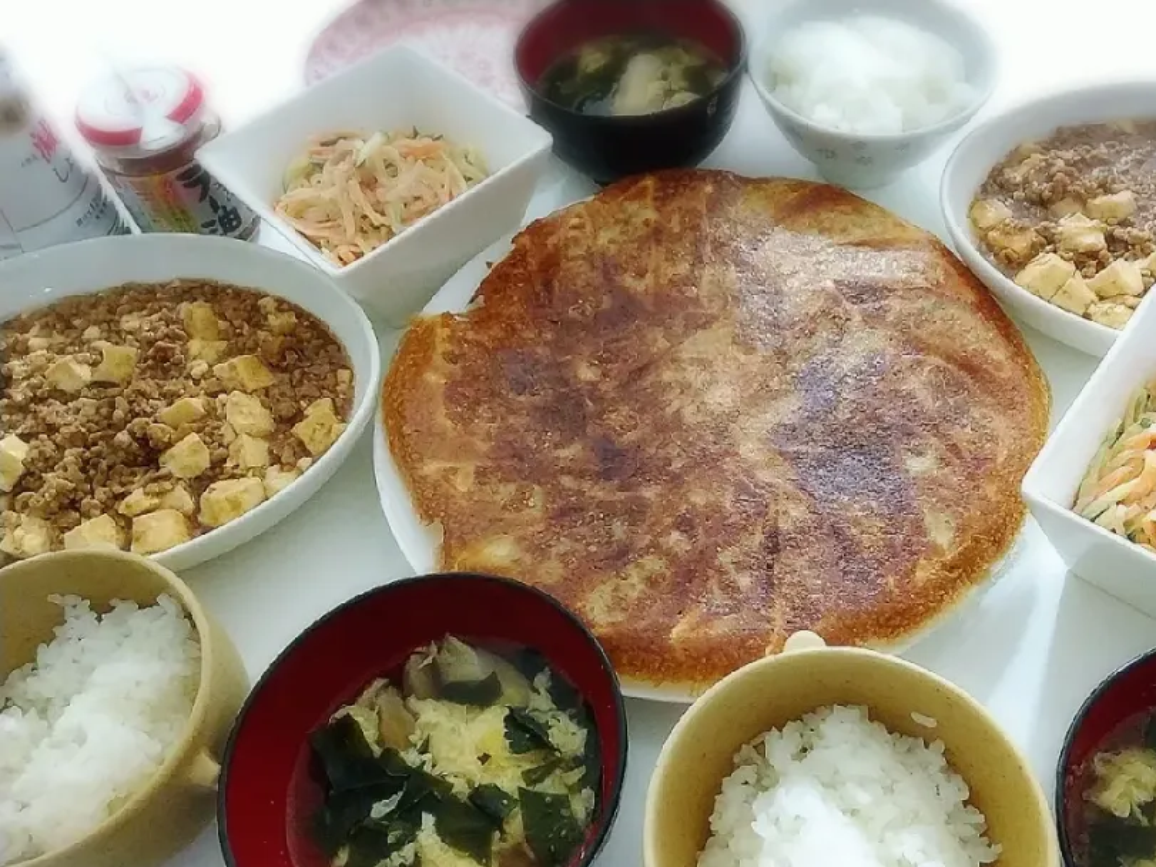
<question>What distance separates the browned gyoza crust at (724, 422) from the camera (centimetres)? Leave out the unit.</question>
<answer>67.2</answer>
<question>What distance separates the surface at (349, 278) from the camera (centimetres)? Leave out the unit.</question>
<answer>69.0</answer>
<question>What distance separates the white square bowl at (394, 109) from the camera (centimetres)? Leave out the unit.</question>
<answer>77.0</answer>
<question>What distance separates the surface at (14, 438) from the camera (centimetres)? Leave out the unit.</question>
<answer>67.9</answer>
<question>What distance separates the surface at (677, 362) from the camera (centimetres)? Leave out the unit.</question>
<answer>69.5</answer>
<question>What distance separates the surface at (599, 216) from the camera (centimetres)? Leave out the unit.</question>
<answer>74.4</answer>
